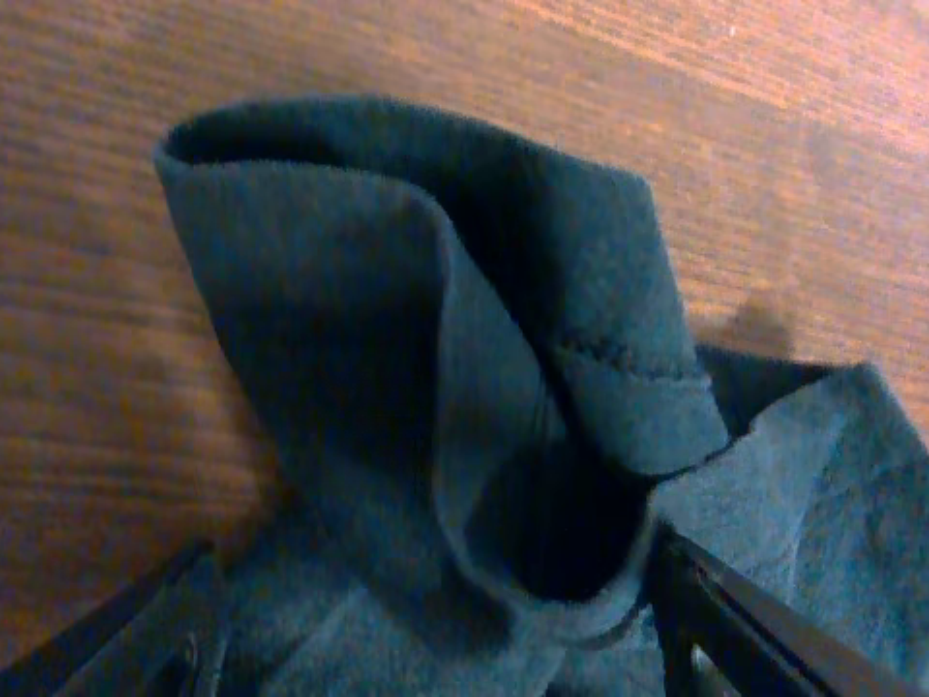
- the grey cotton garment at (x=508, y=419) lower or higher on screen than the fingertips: higher
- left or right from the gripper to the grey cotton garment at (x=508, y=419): right
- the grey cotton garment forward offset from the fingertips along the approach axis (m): 0.021
